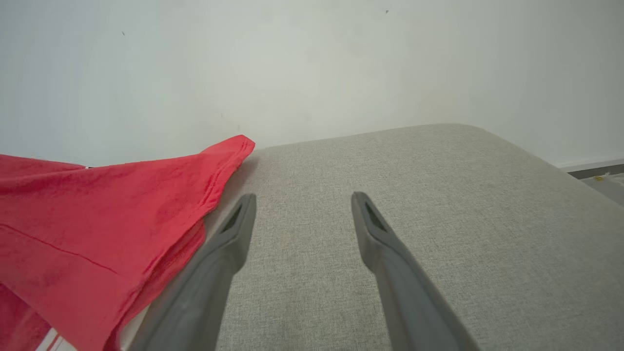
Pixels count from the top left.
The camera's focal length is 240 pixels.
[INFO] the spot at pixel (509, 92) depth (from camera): 604 mm
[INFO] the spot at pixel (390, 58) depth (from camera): 555 mm
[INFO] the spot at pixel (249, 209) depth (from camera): 99 mm
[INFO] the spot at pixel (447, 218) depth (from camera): 237 mm
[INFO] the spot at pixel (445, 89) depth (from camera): 596 mm
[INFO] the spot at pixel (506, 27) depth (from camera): 529 mm
